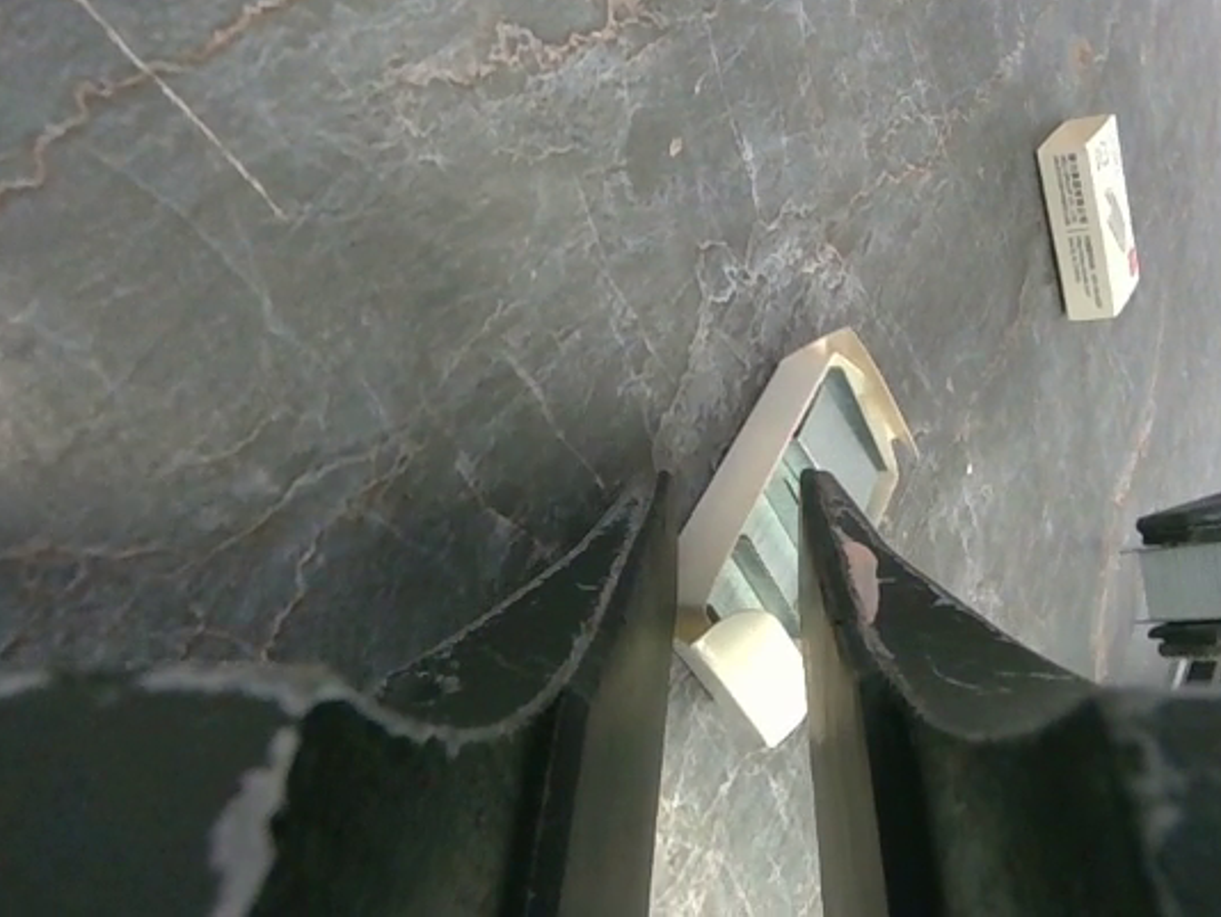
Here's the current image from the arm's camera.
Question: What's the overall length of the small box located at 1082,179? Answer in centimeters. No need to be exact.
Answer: 6

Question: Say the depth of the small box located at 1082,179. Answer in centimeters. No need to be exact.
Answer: 28

